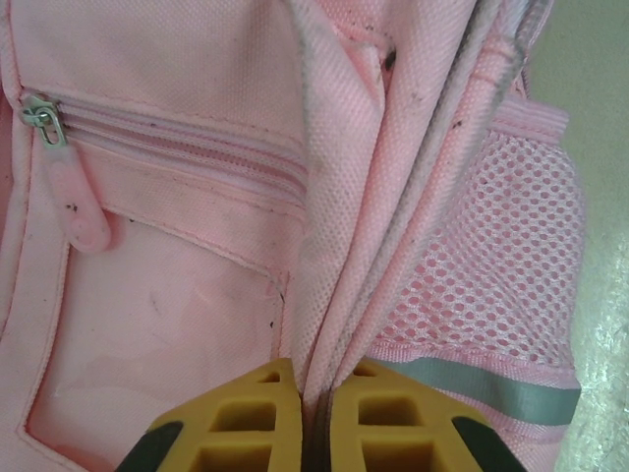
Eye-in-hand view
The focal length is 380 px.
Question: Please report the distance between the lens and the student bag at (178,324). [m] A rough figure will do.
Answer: ~0.16 meters

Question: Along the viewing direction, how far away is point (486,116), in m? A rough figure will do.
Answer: ~0.08 meters

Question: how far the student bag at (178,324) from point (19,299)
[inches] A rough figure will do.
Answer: ~3 inches

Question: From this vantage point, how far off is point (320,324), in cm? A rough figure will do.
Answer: ~8 centimeters

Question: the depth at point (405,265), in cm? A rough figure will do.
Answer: ~8 centimeters

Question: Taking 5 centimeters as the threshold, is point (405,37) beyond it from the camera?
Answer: Yes

